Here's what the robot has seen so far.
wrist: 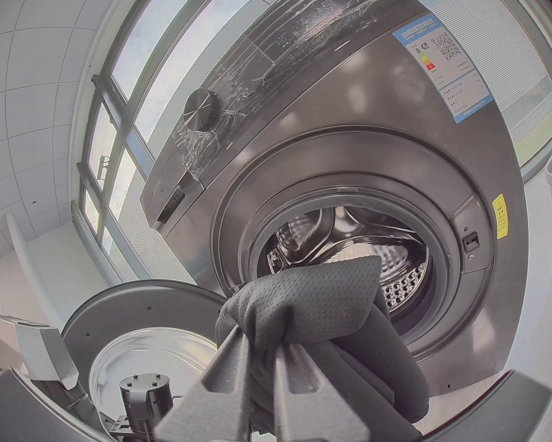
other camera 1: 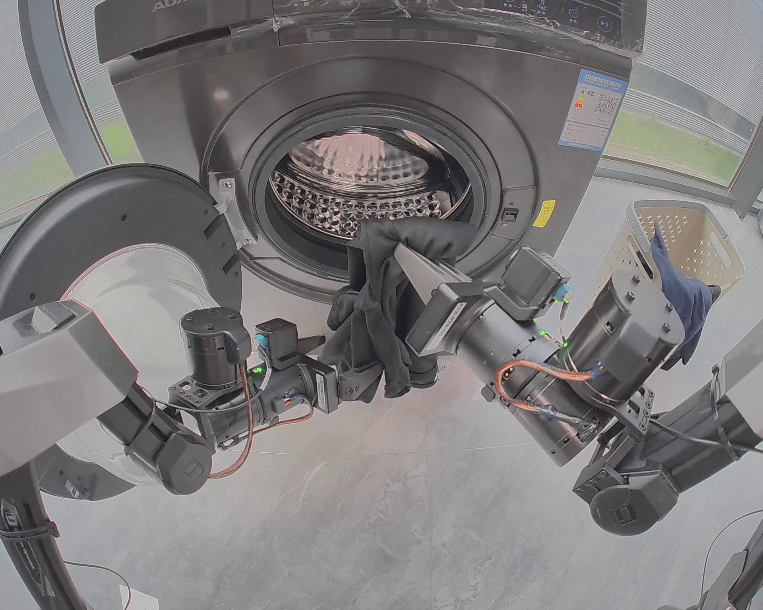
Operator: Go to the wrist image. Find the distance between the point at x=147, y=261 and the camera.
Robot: The point at x=147, y=261 sits about 201.5 centimeters away.
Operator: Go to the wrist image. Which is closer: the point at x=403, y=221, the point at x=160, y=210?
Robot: Looks like the point at x=403, y=221.
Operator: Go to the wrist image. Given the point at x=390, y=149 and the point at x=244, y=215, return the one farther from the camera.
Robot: I'd go with the point at x=244, y=215.
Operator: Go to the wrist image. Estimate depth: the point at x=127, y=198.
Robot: I'd estimate 170.3 centimeters.
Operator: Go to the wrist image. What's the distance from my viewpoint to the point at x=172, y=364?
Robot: That's 20.6 centimeters.
